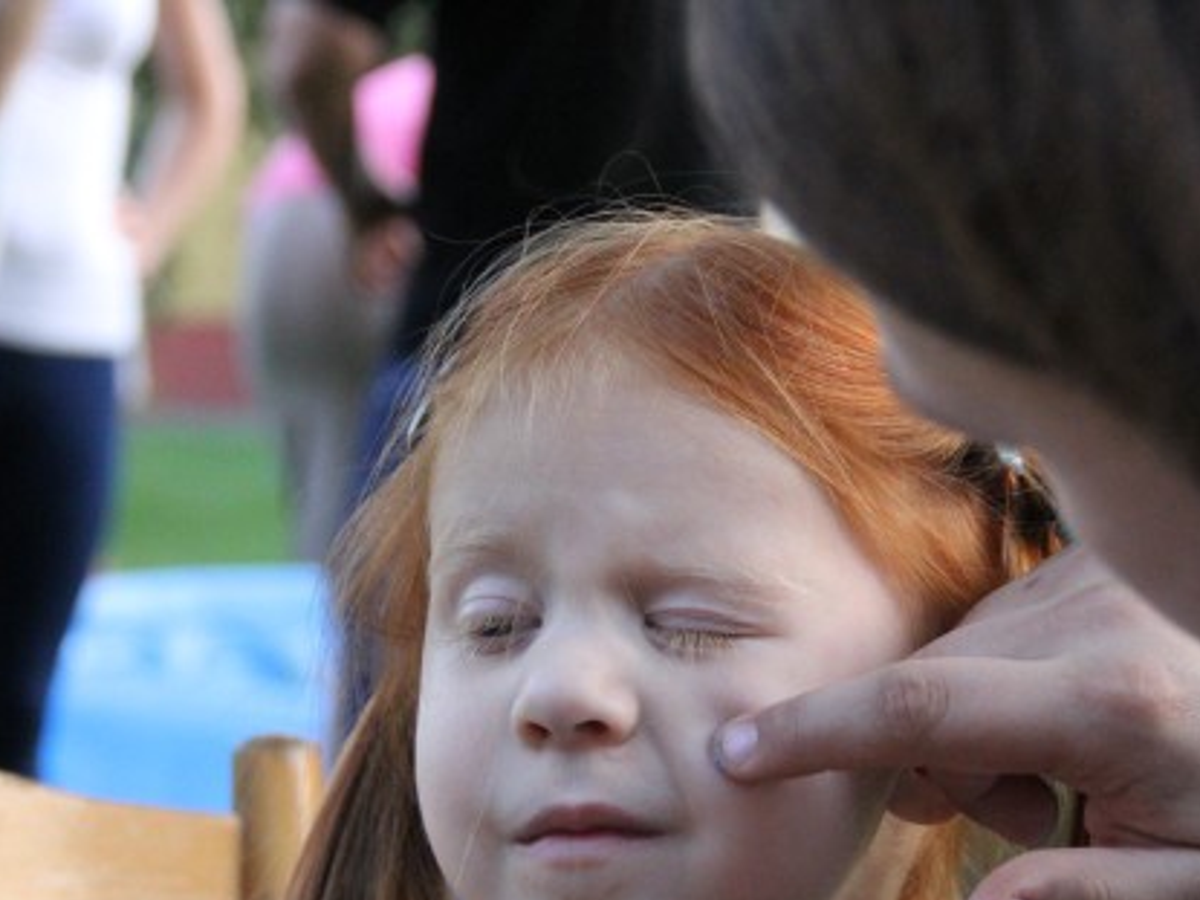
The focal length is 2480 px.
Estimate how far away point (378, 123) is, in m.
4.135
